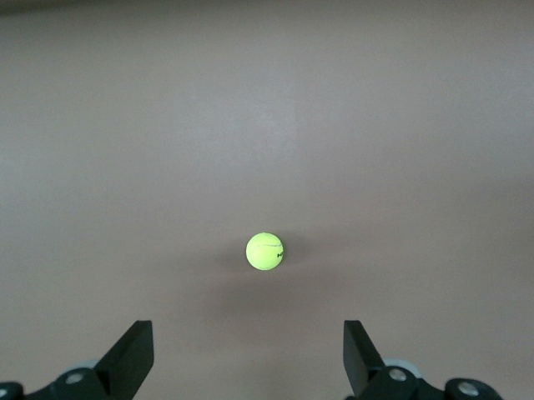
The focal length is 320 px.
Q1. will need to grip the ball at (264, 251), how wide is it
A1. Approx. 65mm.

